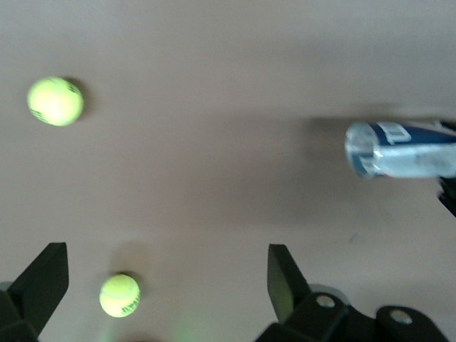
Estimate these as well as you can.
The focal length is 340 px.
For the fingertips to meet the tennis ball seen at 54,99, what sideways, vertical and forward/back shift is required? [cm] 17 centimeters to the left, 8 centimeters up and 31 centimeters forward
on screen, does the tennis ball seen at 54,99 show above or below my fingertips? above
